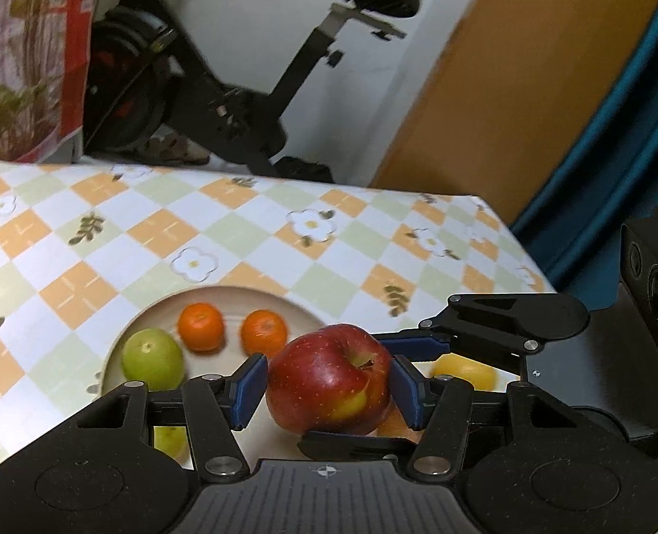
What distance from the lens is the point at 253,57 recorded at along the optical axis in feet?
3.397

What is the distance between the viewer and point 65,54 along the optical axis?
58.8 centimetres

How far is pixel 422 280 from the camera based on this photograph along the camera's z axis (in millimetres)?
416

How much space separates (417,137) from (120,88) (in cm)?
86.8

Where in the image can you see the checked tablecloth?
(74, 261)

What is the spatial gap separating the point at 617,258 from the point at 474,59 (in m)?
0.435

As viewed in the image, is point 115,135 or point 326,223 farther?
point 115,135

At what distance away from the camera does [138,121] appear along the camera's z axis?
0.926 meters

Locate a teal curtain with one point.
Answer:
[619, 123]

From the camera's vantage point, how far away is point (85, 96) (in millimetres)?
836

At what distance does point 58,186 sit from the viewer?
1.003 ft

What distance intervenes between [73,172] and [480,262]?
566 millimetres

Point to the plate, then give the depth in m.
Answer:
[259,296], 0.281 m

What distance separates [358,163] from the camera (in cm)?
129.5

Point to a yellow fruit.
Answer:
[465,374]

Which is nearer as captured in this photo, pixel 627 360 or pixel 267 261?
pixel 627 360

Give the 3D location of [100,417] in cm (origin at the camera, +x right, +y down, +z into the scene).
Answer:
(-5.7, 3.7, 6.9)

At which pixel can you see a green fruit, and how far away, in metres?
(152, 359), 0.195 metres

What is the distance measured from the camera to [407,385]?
11.3cm

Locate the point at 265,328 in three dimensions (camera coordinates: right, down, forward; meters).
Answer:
(-0.046, 0.044, 0.250)

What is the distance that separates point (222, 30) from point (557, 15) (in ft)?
3.348

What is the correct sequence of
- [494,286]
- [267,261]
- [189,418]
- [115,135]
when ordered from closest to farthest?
[189,418] → [267,261] → [494,286] → [115,135]

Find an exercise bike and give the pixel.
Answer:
(221, 85)
